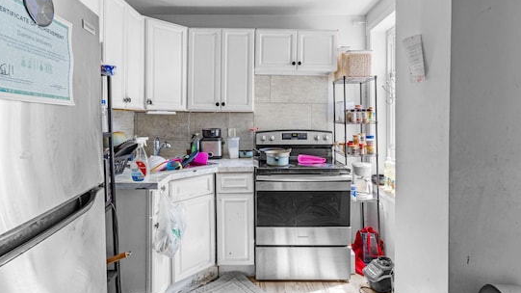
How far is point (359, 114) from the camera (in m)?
2.752
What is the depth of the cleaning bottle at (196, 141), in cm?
283.4
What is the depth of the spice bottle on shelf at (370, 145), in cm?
272.9
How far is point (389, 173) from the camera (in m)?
2.656
